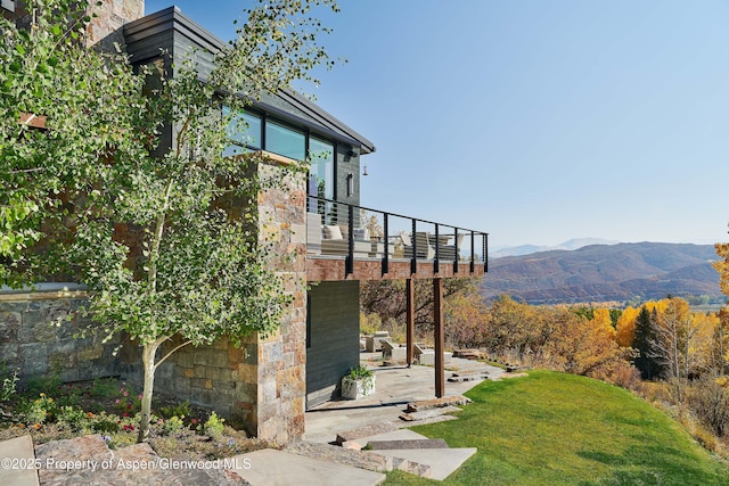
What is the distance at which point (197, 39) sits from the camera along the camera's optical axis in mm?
8219

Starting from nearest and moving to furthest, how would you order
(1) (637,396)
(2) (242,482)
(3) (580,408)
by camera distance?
(2) (242,482) < (3) (580,408) < (1) (637,396)

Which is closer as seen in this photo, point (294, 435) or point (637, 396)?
point (294, 435)

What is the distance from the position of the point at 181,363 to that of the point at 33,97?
4.47 meters

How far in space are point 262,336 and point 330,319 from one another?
19.4 feet

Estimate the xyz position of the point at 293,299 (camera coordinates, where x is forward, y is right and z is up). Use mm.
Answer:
(6172, -1058, -847)

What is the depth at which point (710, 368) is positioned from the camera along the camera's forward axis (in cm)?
3281

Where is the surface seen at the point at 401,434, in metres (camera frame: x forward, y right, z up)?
(8.26, 0.74, -3.81)

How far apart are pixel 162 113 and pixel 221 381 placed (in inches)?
152

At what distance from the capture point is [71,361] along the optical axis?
6.84 m

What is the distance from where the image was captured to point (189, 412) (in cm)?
609

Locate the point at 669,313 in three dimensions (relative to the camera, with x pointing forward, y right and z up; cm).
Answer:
(4009, 2942, -682)

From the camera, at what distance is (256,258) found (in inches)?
221

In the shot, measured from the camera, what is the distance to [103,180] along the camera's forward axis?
16.0 ft

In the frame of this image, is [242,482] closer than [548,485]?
Yes

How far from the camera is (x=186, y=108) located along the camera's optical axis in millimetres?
5367

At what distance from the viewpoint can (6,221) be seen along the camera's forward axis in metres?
3.15

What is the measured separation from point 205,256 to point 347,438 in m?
4.79

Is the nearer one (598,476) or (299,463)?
(299,463)

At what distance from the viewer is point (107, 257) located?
4.58m

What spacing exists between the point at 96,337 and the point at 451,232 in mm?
9785

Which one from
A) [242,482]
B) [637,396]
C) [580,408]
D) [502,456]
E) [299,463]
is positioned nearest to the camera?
[242,482]

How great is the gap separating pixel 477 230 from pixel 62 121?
11328mm
